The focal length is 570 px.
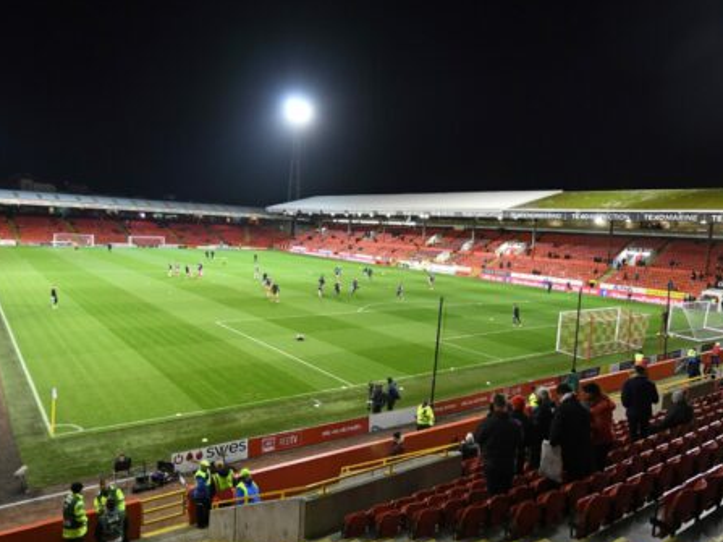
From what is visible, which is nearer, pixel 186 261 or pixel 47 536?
pixel 47 536

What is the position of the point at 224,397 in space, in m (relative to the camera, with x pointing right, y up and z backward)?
(-4.64, -4.25, -18.92)

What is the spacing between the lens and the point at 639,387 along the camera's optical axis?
9937 millimetres

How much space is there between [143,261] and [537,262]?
41638mm

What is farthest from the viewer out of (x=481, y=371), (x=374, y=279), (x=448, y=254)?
(x=448, y=254)

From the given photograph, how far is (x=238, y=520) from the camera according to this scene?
372 inches

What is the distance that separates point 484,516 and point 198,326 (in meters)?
23.9

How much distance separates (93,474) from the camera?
13.2 metres

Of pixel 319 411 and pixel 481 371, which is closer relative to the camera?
pixel 319 411

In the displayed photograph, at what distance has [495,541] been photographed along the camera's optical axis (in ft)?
22.9

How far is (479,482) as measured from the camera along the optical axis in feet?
28.8

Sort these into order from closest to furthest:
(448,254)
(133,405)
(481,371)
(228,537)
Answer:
1. (228,537)
2. (133,405)
3. (481,371)
4. (448,254)

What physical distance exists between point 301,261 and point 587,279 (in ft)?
111

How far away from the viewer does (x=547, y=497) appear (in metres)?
7.01

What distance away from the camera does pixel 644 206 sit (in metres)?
52.3

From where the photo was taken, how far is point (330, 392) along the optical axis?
67.0 feet

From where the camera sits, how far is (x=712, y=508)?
760cm

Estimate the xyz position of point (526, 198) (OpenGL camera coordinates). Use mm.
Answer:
(19112, 8453, -66431)

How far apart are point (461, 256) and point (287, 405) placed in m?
51.7

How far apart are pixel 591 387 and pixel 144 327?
80.0 feet

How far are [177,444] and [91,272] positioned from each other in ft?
121

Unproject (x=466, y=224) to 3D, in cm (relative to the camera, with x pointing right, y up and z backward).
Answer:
(1440, 644, -7834)
